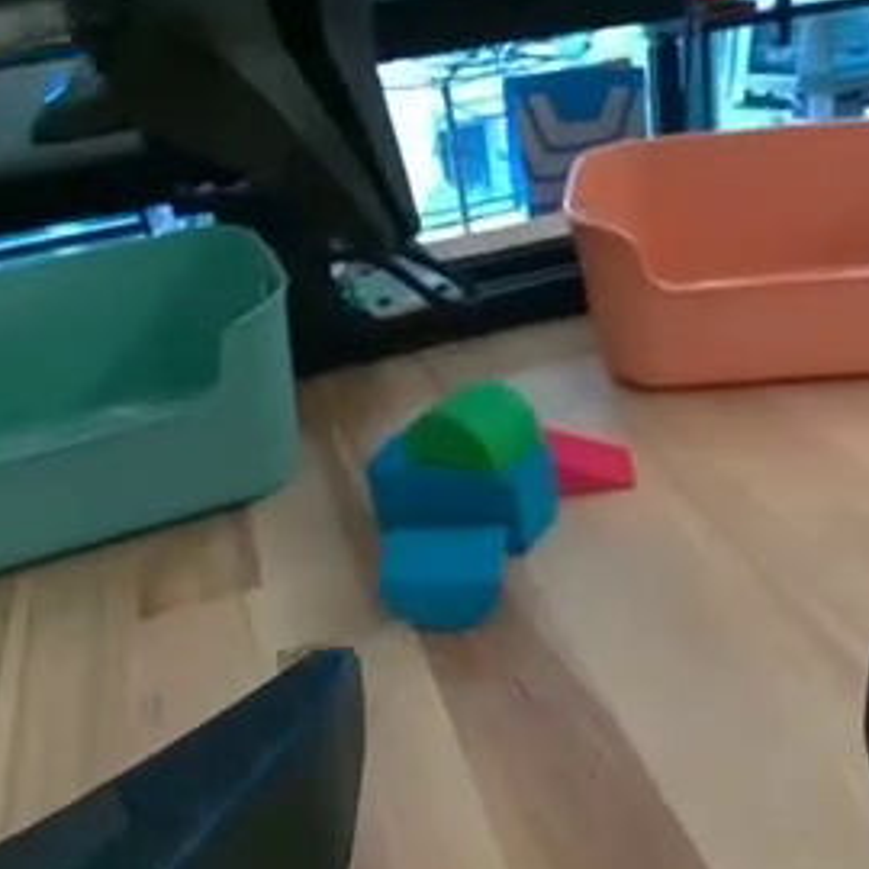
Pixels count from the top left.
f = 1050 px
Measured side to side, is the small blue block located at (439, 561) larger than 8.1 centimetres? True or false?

False.

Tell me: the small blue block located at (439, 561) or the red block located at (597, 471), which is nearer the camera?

small blue block

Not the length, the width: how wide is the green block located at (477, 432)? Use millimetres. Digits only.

44

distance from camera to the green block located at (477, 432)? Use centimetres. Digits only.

34

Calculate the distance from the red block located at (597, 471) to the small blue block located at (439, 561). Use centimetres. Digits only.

9

